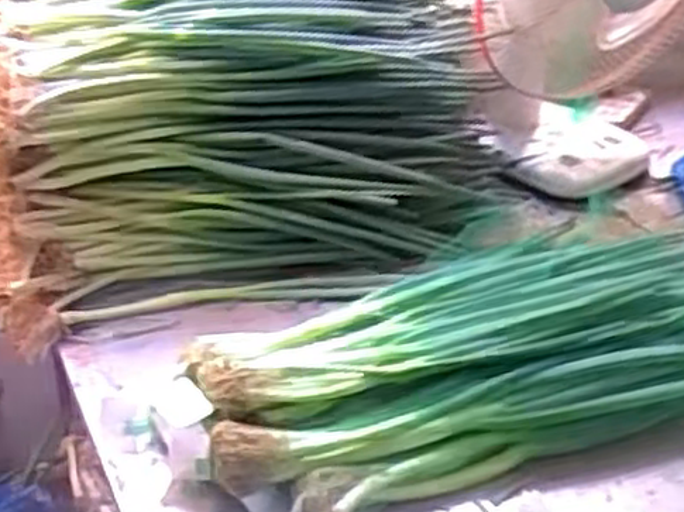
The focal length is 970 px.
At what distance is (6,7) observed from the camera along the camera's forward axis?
3.826ft

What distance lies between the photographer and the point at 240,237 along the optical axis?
1233 mm

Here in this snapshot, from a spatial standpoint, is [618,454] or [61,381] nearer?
[618,454]

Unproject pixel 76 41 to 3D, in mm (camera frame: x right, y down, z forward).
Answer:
(-320, -259, 1149)

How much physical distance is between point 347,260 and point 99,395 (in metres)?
0.377

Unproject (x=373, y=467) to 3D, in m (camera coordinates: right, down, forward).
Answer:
(0.028, 0.195, 0.910)

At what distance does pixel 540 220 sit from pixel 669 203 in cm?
18.4

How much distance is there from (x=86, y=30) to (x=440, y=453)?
2.141 feet

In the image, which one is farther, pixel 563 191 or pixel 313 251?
pixel 563 191

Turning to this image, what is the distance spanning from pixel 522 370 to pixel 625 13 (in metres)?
0.617

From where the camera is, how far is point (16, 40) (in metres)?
1.125

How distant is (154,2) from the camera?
118.0 cm

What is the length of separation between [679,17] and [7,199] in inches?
37.12

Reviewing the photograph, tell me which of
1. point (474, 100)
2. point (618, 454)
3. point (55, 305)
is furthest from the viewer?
point (474, 100)

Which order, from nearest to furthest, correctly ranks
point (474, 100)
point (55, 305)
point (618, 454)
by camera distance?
point (618, 454) < point (55, 305) < point (474, 100)

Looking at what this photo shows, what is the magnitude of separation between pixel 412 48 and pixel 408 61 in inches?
0.74

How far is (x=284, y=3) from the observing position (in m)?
1.192

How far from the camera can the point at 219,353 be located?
37.92 inches

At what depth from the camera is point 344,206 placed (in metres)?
1.231

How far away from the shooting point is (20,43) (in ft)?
3.671

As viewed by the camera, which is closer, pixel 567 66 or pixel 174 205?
pixel 174 205

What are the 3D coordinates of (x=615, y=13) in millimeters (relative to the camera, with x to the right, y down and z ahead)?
(369, -329, 1347)

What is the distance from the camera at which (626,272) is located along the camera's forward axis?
1105mm
